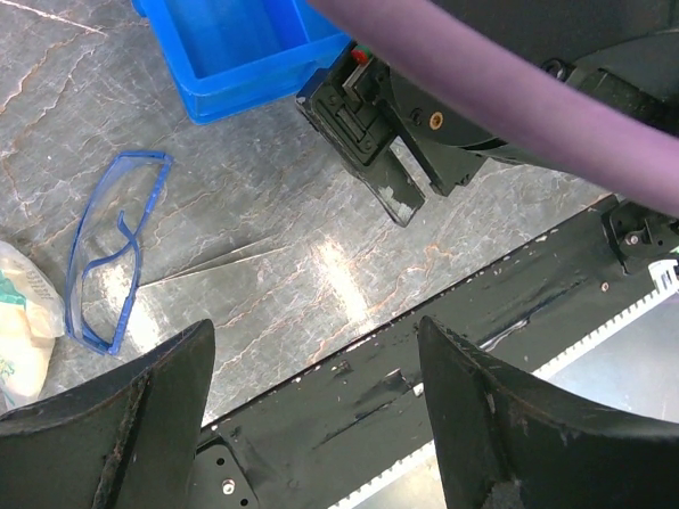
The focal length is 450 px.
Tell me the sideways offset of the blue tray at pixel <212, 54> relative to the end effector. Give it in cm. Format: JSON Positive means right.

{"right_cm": -7.9}

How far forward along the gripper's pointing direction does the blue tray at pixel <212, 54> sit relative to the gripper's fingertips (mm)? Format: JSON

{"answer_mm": 257}

